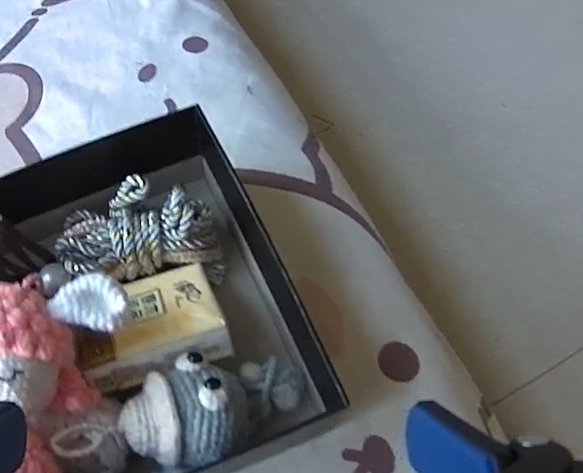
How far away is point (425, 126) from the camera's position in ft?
1.999

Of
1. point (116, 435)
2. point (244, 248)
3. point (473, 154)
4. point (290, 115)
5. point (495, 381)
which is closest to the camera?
point (116, 435)

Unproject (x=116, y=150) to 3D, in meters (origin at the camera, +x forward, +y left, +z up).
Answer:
(0.303, 0.092, 0.046)

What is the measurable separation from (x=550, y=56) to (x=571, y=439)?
46.8 cm

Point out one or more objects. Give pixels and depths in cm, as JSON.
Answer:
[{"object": "grey crochet toy", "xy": [200, 410], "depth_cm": 24.3}, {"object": "yellow packet", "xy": [176, 321], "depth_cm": 26.9}, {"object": "glossy tiled floor", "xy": [529, 65], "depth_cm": 67.0}, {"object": "pink crochet bunny doll", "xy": [9, 336], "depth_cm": 22.0}]

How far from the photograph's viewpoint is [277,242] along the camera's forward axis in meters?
0.345

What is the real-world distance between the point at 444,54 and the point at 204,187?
0.449 meters

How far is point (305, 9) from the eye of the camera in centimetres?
69.8

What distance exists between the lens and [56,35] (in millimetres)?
424

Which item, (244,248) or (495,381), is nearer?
(244,248)

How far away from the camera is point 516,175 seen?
0.584 metres

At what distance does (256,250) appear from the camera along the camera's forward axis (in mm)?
293

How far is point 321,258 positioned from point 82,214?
13.8 cm

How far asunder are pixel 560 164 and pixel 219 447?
0.505 meters

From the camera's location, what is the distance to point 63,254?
11.68 inches

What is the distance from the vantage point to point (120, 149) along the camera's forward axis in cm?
30.2

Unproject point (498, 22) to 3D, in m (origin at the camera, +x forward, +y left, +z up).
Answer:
(0.708, -0.274, 0.278)

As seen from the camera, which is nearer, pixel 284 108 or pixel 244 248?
pixel 244 248
